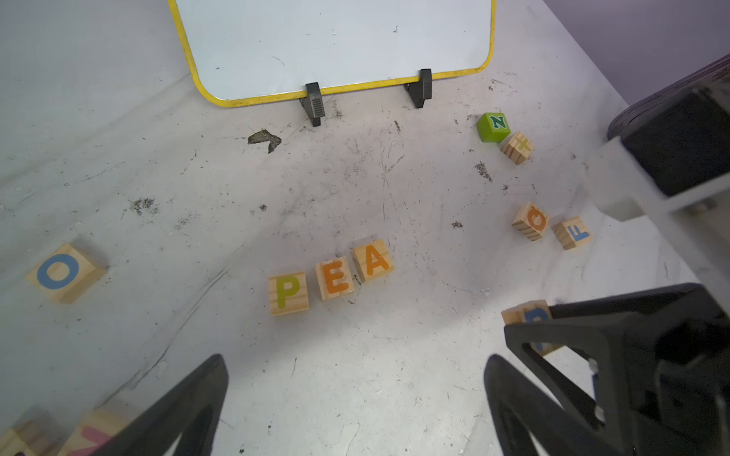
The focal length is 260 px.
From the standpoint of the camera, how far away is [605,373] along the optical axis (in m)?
0.105

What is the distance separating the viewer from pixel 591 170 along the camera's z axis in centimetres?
11.9

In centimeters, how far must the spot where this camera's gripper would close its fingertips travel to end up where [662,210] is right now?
12.9

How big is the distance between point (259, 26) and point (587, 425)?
1.168 ft

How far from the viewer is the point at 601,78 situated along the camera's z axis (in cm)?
44.4

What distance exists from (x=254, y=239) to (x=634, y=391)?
245mm

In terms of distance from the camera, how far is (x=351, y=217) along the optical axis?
25.9cm

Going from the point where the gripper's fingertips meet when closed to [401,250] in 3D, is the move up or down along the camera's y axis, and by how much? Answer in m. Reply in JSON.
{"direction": "up", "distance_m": 0.026}

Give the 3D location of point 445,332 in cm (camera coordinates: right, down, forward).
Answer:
(8.0, 9.3, 23.8)

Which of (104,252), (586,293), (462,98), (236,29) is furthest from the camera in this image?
(462,98)

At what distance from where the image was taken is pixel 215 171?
9.72 inches

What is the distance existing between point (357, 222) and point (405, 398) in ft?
0.493

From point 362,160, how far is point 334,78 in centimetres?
8.7

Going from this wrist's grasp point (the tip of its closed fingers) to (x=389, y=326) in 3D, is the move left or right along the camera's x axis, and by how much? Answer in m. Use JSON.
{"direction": "right", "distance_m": 0.027}

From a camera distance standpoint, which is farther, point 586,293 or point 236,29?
point 586,293

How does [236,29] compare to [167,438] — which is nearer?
[167,438]

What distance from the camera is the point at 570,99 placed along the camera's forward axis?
404 millimetres

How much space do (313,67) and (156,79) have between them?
16.5 cm

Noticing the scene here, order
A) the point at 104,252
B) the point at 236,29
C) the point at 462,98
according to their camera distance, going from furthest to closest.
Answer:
the point at 462,98
the point at 236,29
the point at 104,252

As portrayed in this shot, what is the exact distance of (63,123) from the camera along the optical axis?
0.234 metres

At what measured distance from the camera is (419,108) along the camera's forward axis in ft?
1.083

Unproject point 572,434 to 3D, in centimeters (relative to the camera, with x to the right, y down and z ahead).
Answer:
(5.1, 4.7, 6.1)

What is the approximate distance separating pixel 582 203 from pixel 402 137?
249 millimetres

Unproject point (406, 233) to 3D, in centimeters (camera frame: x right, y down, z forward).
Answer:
(4.9, 0.9, 26.6)

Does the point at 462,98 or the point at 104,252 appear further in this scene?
the point at 462,98

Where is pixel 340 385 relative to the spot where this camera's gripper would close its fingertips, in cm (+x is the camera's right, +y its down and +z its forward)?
(-1.5, 7.1, 11.1)

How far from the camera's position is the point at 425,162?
30.2 cm
